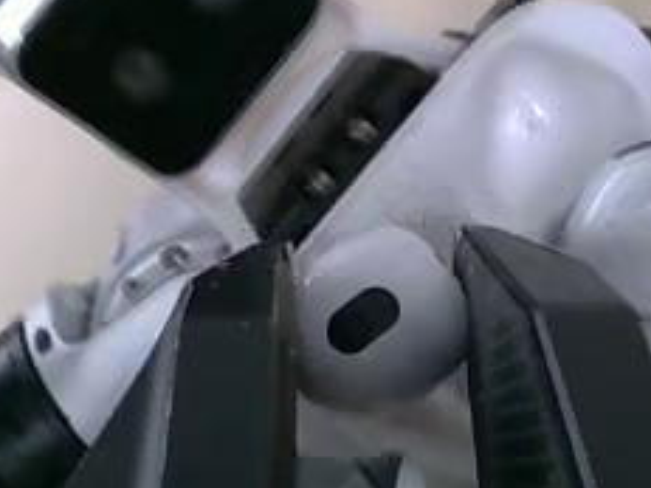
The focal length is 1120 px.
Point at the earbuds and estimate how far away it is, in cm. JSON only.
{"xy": [381, 311], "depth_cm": 9.9}
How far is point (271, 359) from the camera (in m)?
0.075
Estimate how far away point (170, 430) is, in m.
0.069
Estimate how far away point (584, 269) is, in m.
0.088
